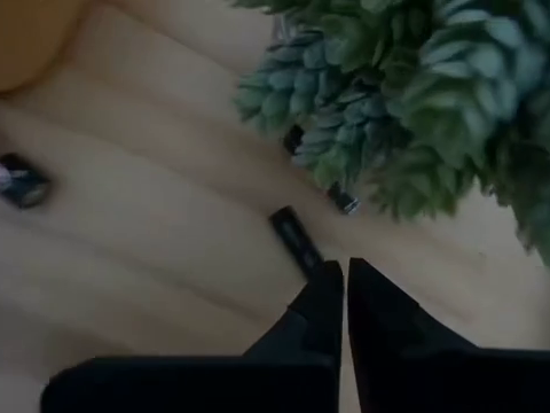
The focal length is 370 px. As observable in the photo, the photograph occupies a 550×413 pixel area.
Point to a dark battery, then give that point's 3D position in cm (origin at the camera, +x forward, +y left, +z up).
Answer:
[297, 242], at (15.0, -0.9, -1.5)

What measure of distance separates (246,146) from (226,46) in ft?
0.15

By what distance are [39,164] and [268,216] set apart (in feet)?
0.28

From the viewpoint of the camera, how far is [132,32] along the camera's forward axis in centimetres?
15.7

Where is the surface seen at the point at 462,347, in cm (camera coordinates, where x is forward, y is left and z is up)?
(5.6, -3.0, -2.2)

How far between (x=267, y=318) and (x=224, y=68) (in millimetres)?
106

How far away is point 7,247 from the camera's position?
132 mm

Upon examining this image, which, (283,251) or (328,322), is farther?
(283,251)

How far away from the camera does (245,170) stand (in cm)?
15.5

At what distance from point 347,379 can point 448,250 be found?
73 millimetres

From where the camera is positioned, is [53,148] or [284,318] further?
[53,148]

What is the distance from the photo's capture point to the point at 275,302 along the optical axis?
146 millimetres

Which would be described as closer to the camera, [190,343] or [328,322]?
[328,322]

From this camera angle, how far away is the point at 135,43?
0.513 ft

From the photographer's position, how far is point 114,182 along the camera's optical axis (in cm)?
14.3

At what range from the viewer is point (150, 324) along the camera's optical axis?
13.5 centimetres

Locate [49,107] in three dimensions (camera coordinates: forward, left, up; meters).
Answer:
(0.144, 0.084, 0.037)

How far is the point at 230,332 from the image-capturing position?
0.14 metres
